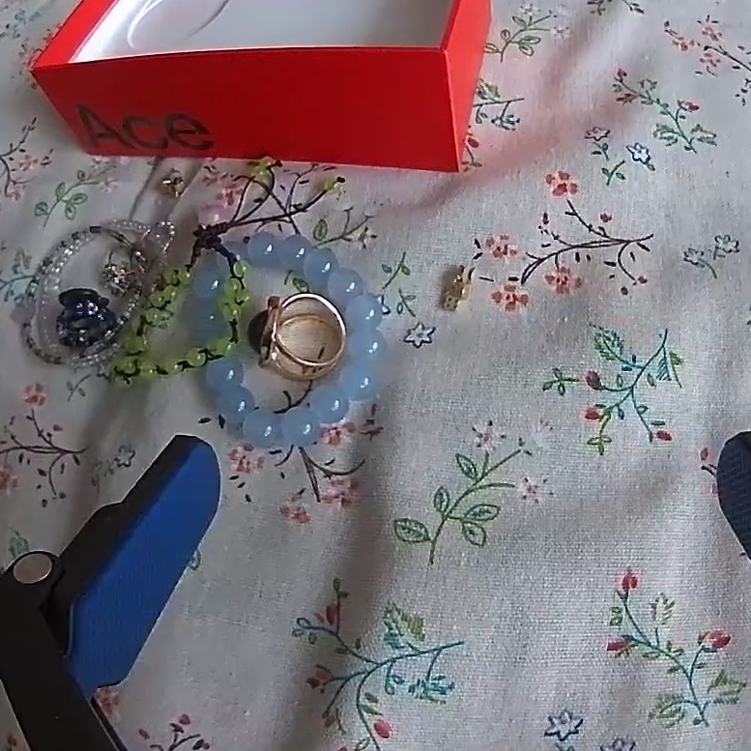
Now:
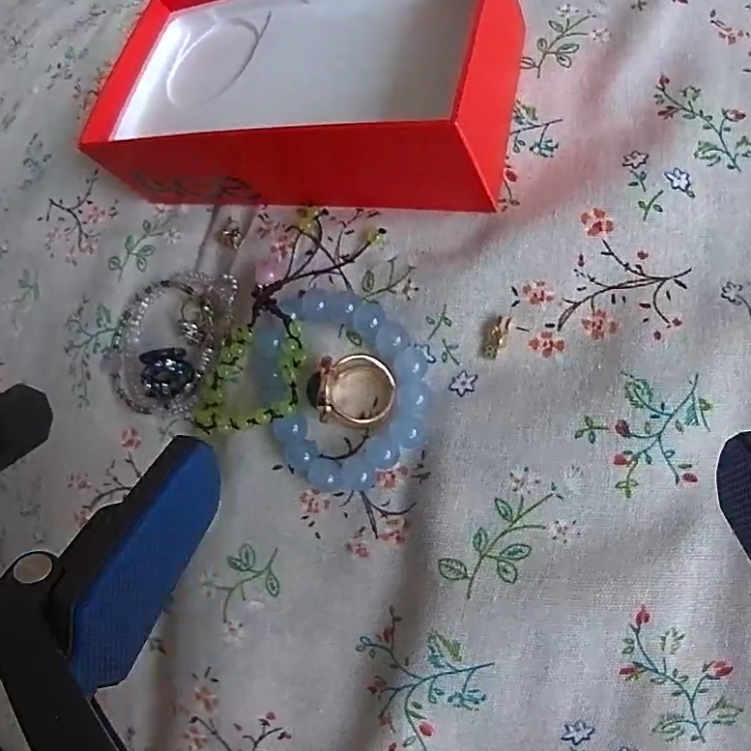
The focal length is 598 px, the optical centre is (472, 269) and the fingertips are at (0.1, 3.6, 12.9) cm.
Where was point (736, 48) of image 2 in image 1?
[688, 54]
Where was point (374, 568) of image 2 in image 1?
[315, 536]
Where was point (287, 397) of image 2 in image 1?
[226, 335]
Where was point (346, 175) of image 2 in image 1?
[313, 116]
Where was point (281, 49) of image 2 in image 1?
[254, 4]
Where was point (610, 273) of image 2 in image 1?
[574, 232]
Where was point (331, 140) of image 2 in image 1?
[312, 64]
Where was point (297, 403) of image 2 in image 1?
[236, 343]
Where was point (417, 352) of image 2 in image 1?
[371, 301]
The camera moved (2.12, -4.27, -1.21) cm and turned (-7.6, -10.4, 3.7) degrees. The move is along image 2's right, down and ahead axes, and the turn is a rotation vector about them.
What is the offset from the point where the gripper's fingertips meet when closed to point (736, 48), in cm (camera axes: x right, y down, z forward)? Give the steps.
Match in image 1: (688, 54)
Lens distortion: significant, but it mostly cancels in the depth
With the camera's turn undone = (688, 54) rotated by (7.6, 10.4, -3.7) degrees = (820, -85)
Shift in y = -85 − 48 = -133 px
Pixels from centre = -85 − 269 = -354 px
Depth = (focal length × move down − pixels from centre × move ahead) / shift = (598 × (-4.27) − (-354) × (-1.21)) / (-133) = (-2553.46 − 428.34) / (-133) = -2981.8 / (-133) = 22.4 cm
Right of the camera ≈ 11.2 cm
Down from the camera ≈ -9.4 cm
From the fingertips = (right, down, depth) − fingertips = (11.2, -9.4, 22.4) − (0.1, 3.6, 12.9) = (11.1, -13.0, 9.5) cm
Between the fingers? no
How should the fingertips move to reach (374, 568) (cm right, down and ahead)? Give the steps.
Match in image 1: (315, 536)
Lens distortion: too large to triangulate
Estimated depth ≈ 17.6 cm
Right of the camera ≈ -3.2 cm
Down from the camera ≈ 9.8 cm
From the fingertips = (right, down, depth) − fingertips = (-3.2, 9.8, 17.6) − (0.1, 3.6, 12.9) = (-3.3, 6.2, 4.7) cm
Between the fingers? no
